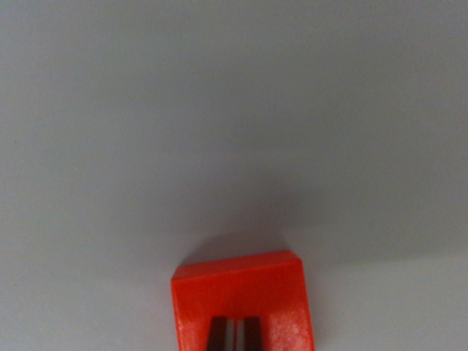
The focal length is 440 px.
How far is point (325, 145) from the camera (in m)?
0.17
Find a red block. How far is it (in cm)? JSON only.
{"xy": [245, 292], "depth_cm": 15.0}
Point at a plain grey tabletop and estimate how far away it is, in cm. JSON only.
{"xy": [234, 131], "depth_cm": 16.7}
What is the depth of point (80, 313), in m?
0.17
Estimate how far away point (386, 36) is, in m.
0.17
